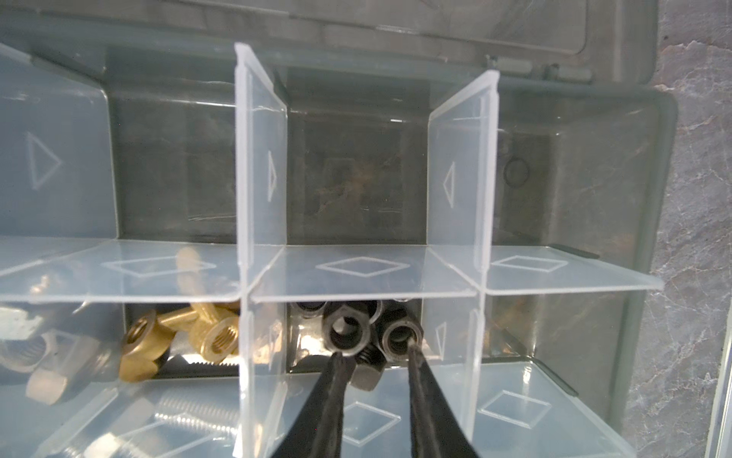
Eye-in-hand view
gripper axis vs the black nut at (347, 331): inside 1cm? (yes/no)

No

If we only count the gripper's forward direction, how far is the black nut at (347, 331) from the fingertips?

2.8cm

